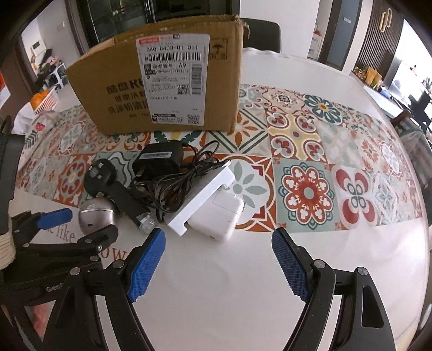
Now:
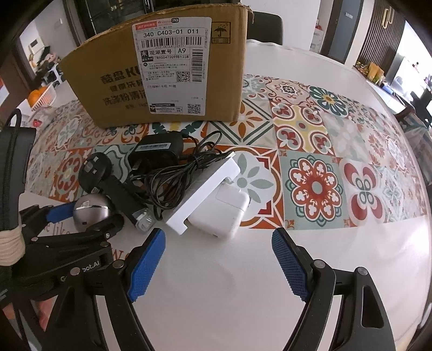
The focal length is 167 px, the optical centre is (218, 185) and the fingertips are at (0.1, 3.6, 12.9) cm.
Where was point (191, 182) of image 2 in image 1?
[190, 188]
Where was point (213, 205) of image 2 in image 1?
[210, 210]
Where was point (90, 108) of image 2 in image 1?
[94, 116]
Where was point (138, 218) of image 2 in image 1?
[142, 221]
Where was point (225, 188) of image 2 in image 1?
[221, 194]
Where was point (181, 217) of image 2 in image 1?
[182, 220]
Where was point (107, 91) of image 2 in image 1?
[112, 101]
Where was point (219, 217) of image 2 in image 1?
[216, 220]
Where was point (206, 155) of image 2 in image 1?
[204, 164]
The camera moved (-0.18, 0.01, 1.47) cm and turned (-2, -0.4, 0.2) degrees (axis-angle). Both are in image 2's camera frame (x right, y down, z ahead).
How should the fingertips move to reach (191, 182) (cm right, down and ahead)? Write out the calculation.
In image 1: (190, 188)
Lens distortion: small
Without the rotation = (190, 188) rotated by (2, 0.4, -0.2) degrees = (191, 182)
Shift in x = 191 - 191 = 0 px, too small to triangulate
Depth ≈ 15.3 cm
Right of the camera = (x - centre x) * depth / focal length = (191 - 218) * 15.3 / 167 = -2.5 cm
Down from the camera = (y - centre y) * depth / focal length = (182 - 185) * 15.3 / 167 = -0.3 cm
Offset = (right, down, depth) - fingertips = (-2.5, -0.3, 15.3) - (0.1, 3.6, 12.9) = (-2.6, -3.9, 2.4) cm
If I closed now, would that point be between the fingertips? no
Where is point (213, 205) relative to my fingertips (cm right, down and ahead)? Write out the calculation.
In image 1: (210, 210)
Lens distortion: small
Without the rotation = (210, 210) rotated by (2, 0.4, -0.2) degrees = (211, 204)
Shift in x = 211 - 213 = -2 px, too small to triangulate
Depth ≈ 13.7 cm
Right of the camera = (x - centre x) * depth / focal length = (213 - 218) * 13.7 / 167 = -0.4 cm
Down from the camera = (y - centre y) * depth / focal length = (205 - 185) * 13.7 / 167 = 1.6 cm
Offset = (right, down, depth) - fingertips = (-0.4, 1.6, 13.7) - (0.1, 3.6, 12.9) = (-0.5, -2.0, 0.8) cm
If I closed now, would that point be between the fingertips? maybe
